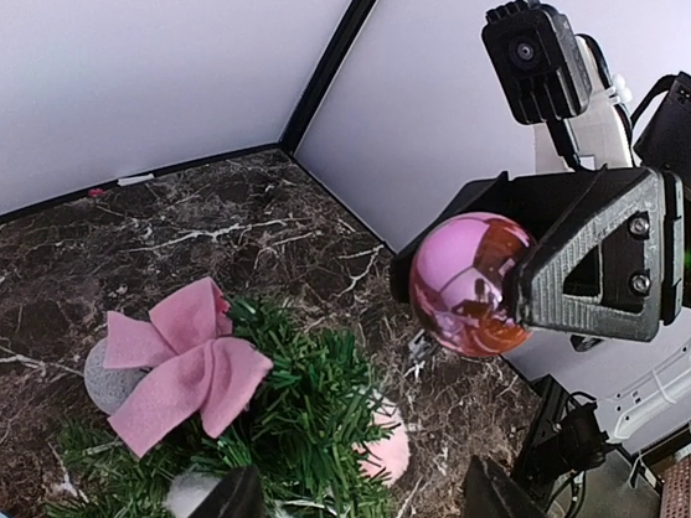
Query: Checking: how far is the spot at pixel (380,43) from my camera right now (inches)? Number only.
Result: 28.8
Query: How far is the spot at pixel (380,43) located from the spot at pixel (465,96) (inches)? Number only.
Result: 7.8
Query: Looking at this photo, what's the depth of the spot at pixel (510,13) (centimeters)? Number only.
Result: 14.5
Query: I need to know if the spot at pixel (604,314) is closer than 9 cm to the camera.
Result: no
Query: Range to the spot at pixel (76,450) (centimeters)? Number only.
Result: 21.2
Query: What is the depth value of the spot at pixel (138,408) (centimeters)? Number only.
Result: 16.1
